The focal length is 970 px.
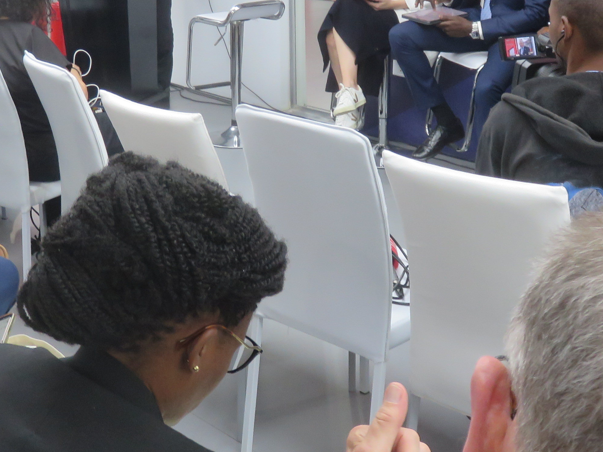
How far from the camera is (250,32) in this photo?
19.5 feet

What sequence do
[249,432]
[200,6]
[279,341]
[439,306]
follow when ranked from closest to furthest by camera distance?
1. [439,306]
2. [249,432]
3. [279,341]
4. [200,6]

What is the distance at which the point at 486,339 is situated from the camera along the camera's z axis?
2.00 metres

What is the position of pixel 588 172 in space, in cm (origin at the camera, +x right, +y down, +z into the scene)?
(65, -13, 224)

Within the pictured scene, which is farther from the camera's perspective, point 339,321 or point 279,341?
point 279,341

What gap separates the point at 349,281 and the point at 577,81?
27.6 inches

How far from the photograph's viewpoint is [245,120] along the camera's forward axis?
225cm

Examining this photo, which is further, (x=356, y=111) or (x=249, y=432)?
(x=356, y=111)

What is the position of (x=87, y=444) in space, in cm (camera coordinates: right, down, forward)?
(-21, 21, 96)

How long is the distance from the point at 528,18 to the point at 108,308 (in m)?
3.64

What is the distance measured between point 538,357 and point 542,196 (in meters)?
1.04

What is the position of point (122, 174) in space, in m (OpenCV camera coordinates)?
(-0.22, -0.06, 1.15)

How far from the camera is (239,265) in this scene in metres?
1.13

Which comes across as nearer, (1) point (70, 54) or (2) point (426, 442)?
(2) point (426, 442)

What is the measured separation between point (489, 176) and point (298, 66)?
3846 mm

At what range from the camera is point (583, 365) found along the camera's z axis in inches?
27.6

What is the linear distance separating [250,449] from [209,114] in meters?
3.69

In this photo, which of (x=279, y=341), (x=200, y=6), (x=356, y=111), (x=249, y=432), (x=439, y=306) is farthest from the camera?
(x=200, y=6)

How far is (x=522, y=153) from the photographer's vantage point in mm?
2278

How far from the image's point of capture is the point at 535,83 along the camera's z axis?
7.72 ft

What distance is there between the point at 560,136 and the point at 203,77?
451cm

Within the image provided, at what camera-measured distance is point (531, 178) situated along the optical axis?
228 centimetres

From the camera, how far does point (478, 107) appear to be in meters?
4.52
